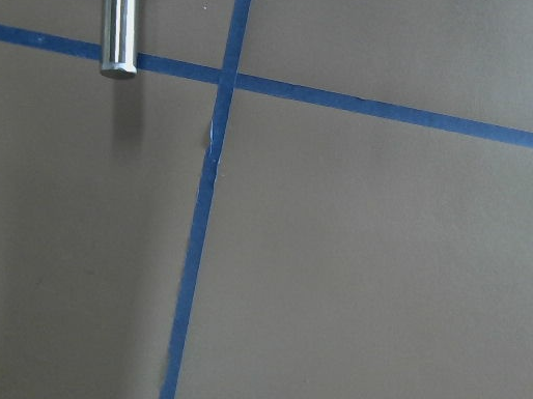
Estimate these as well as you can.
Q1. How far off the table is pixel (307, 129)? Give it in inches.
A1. 0.0 inches

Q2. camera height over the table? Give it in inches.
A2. 12.2 inches

